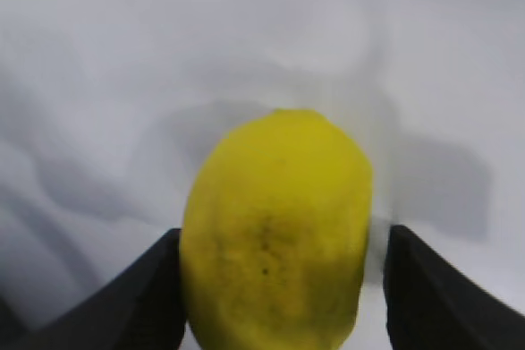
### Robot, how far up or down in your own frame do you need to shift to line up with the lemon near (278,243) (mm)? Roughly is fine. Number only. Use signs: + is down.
-23

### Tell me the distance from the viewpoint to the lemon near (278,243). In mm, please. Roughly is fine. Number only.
87

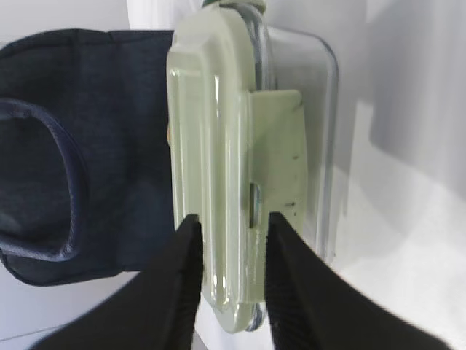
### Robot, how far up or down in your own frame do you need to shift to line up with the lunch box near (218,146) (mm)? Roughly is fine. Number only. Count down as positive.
-21

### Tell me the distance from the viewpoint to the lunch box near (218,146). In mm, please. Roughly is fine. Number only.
140

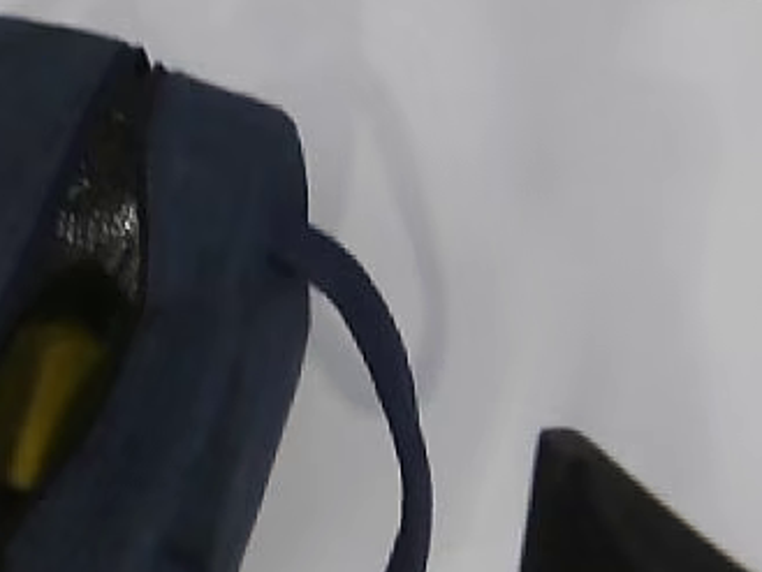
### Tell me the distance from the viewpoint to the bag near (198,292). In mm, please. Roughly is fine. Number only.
322

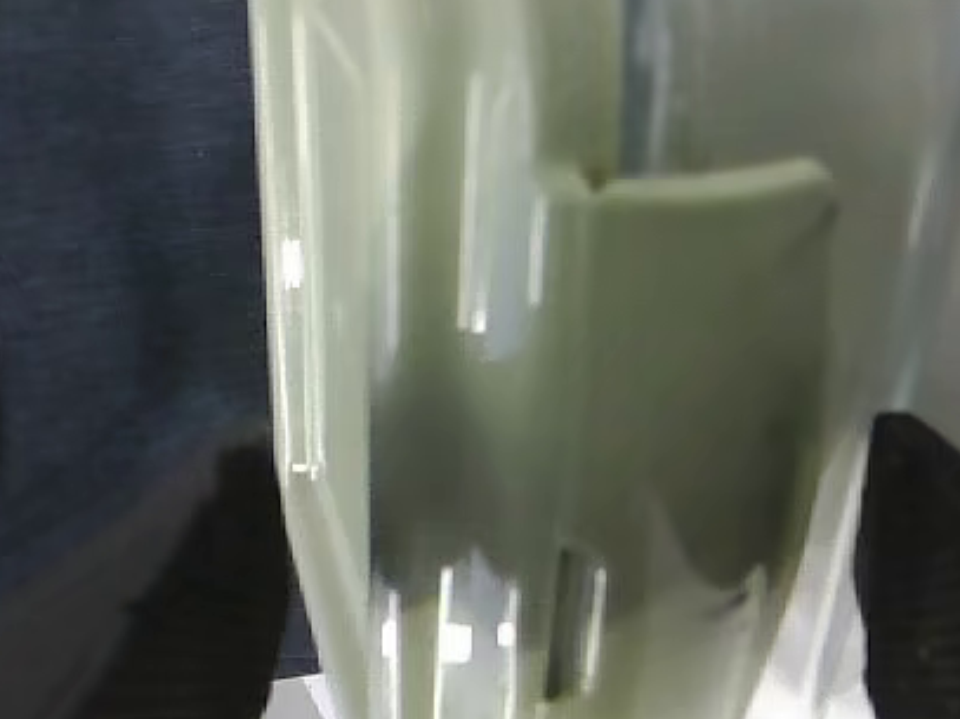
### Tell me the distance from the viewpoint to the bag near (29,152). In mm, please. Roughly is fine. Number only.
319

